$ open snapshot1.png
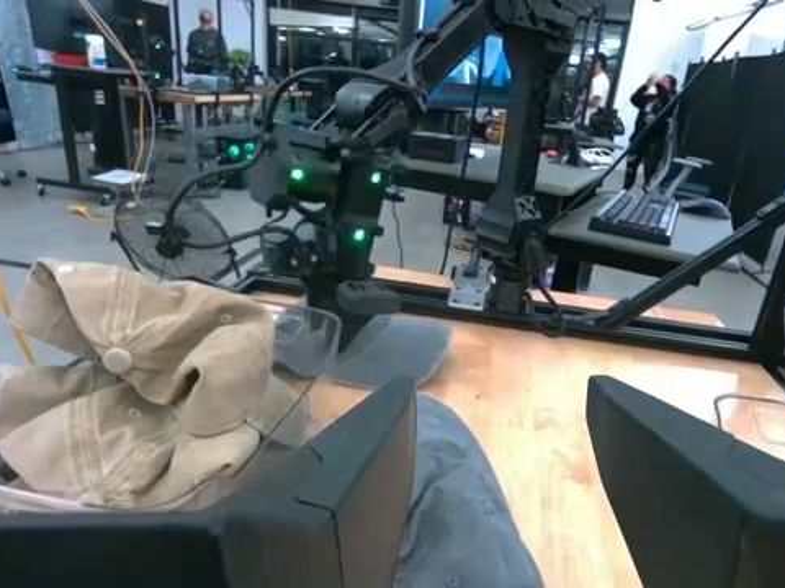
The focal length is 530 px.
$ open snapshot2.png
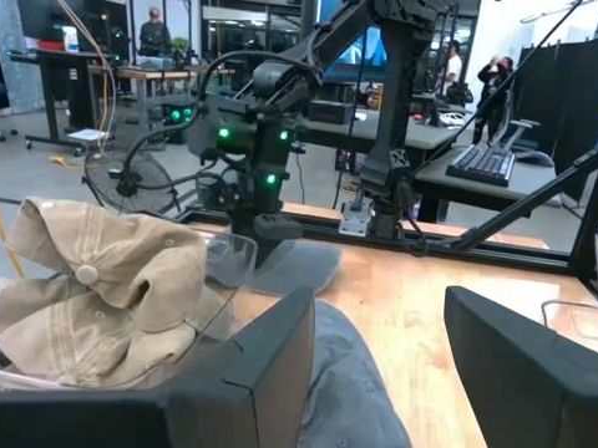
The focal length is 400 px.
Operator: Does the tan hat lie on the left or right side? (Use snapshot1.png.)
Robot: left
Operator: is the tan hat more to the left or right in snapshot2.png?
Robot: left
